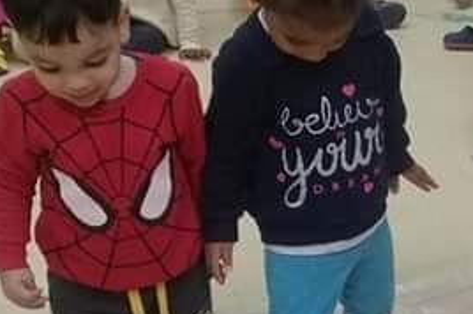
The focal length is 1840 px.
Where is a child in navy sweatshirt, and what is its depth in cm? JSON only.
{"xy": [309, 163], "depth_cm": 262.6}
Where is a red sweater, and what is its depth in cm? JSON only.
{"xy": [99, 179], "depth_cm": 258.5}
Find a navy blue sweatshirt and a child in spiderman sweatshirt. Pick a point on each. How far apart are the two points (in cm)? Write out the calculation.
Navy blue sweatshirt: pixel (304, 138), depth ≈ 260.1 cm
Child in spiderman sweatshirt: pixel (103, 194), depth ≈ 260.1 cm
Gap across the image ≈ 29.5 cm
Depth gap = 260.1 - 260.1 = 0.0 cm
Total distance = √(gap across the image² + depth gap²) = √(29.5² + 0.0²) = 29.5 cm
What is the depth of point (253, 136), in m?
2.593
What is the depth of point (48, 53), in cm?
244.4
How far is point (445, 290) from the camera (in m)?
3.359
